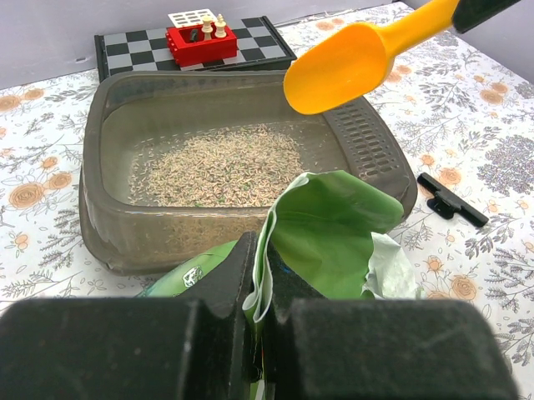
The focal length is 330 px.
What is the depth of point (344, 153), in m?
0.375
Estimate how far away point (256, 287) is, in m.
0.092
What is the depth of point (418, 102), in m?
0.562
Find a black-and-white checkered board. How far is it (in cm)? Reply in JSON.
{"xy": [139, 50], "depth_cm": 53.6}
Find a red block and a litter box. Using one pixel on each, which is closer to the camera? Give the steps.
Red block: at (198, 52), depth ~ 51.1 cm
Litter box: at (138, 107), depth ~ 43.0 cm
Comparison: 43.0 < 51.1
Closer: litter box
